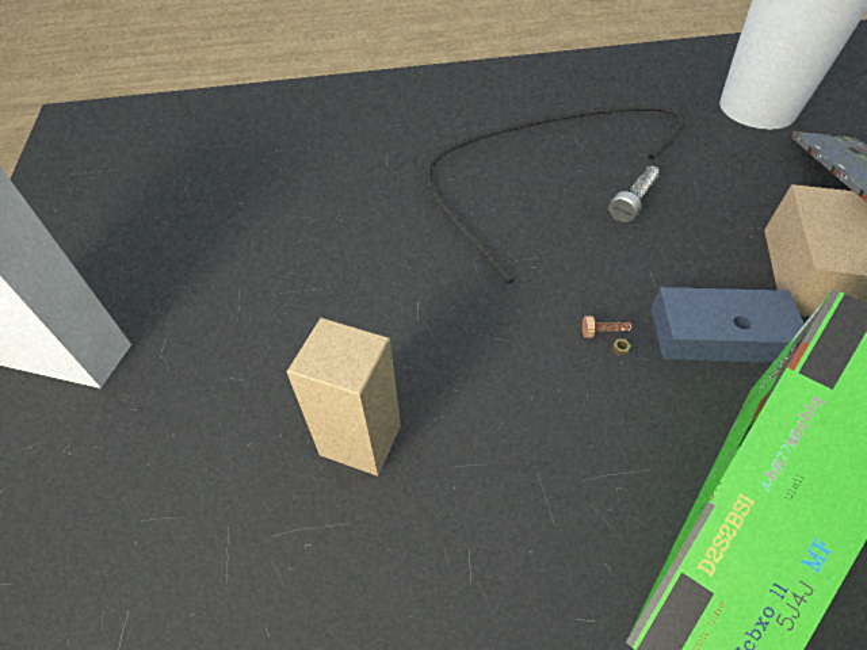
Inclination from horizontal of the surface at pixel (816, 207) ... 0 deg
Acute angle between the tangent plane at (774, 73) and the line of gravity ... 4 deg
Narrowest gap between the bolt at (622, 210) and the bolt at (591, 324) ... 10.2 cm
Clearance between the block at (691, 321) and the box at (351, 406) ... 17.3 cm
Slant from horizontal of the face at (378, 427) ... 90 deg
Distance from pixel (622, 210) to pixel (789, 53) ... 19.5 cm
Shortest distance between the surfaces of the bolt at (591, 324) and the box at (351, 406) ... 13.4 cm
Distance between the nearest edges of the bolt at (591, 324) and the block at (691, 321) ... 2.0 cm
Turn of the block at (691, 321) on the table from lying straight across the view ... 3 deg
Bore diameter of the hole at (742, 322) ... 1.1 cm
